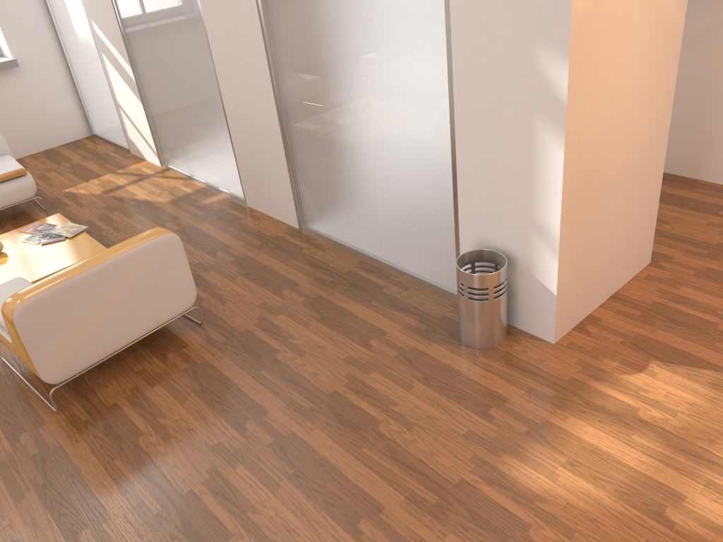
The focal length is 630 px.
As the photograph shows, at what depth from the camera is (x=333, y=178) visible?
4.04 metres

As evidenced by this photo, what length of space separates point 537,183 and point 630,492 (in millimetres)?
1330

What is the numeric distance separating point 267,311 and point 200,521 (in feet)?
4.75

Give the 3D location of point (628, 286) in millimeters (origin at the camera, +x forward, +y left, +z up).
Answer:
(3520, -1502, -89)

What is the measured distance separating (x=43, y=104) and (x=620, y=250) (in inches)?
247

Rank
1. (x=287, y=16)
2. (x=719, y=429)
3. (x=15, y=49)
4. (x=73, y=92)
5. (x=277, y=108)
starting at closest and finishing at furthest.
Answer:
(x=719, y=429) → (x=287, y=16) → (x=277, y=108) → (x=15, y=49) → (x=73, y=92)

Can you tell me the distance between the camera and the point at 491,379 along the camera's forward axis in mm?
3007

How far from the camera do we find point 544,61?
8.31 ft

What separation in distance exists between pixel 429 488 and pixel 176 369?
5.14 feet

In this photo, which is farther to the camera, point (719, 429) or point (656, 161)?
point (656, 161)

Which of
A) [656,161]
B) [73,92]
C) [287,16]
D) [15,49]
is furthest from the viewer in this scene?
[73,92]

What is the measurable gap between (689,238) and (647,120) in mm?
1151

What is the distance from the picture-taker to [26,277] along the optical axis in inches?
163

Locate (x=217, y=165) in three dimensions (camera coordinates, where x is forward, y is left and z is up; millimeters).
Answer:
(5236, 1207, 883)

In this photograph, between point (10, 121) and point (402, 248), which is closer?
point (402, 248)

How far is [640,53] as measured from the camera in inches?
111

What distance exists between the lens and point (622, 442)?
2590 millimetres

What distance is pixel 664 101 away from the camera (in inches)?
124

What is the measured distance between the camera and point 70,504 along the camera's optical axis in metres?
2.65

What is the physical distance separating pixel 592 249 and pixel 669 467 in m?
1.11

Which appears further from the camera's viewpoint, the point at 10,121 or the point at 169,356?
the point at 10,121

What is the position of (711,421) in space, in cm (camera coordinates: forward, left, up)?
(263, -147, -63)

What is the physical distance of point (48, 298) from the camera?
2925mm
